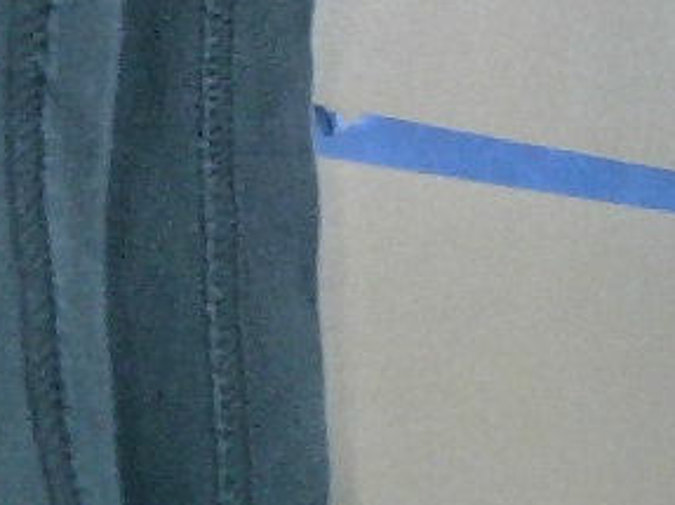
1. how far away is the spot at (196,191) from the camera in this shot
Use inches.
It's 6.8 inches away.
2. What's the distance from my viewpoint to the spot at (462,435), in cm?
That's 20.8 centimetres.
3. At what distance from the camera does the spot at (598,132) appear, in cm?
That's 23.9 centimetres.
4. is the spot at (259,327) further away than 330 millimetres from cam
No
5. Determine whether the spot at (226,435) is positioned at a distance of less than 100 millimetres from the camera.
No
